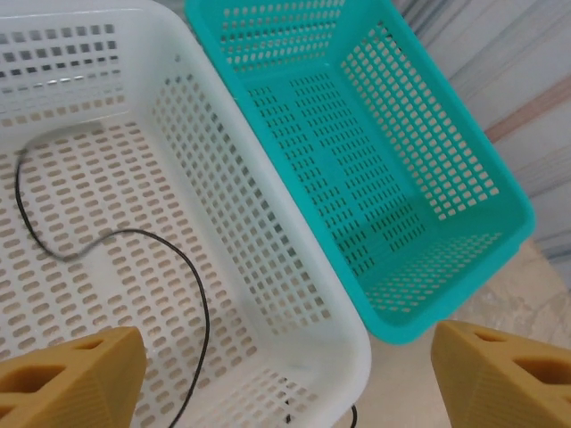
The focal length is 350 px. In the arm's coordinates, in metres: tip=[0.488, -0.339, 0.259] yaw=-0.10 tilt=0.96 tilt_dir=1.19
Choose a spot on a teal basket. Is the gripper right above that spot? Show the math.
Teal basket: pixel (415, 209)
Going straight down, the gripper lands at: (180, 365)
Offset right in the image ≈ 0.270 m
Offset up in the image ≈ 0.190 m
Image right, in the arm's axes = (cos(yaw), sin(yaw)) = (cos(-0.10), sin(-0.10)) = (0.995, -0.100)
Image up, in the arm's axes = (-sin(yaw), cos(yaw)) = (0.100, 0.995)
Move = offset right × image right + offset up × image up = 0.270 × (0.995, -0.100) + 0.190 × (0.100, 0.995) = (0.288, 0.162) m
Goal = tip + move = (0.488, -0.339) + (0.288, 0.162) = (0.776, -0.177) m
Length of the move = √(0.288² + 0.162²) = 0.330 m
Lined up (within 0.02 m)? 0.330 ≥ 0.02, so no
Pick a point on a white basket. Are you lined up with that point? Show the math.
White basket: pixel (173, 164)
Going straight down, the gripper lands at: (180, 365)
Offset right in the image ≈ -0.031 m
Offset up in the image ≈ 0.178 m
Image right, in the arm's axes = (cos(yaw), sin(yaw)) = (cos(-0.10), sin(-0.10)) = (0.995, -0.100)
Image up, in the arm's axes = (-sin(yaw), cos(yaw)) = (0.100, 0.995)
Move = offset right × image right + offset up × image up = -0.031 × (0.995, -0.100) + 0.178 × (0.100, 0.995) = (-0.013, 0.180) m
Goal = tip + move = (0.488, -0.339) + (-0.013, 0.180) = (0.475, -0.159) m
Length of the move = √((-0.013)² + 0.180²) = 0.180 m
Lined up (within 0.02 m)? 0.180 ≥ 0.02, so no
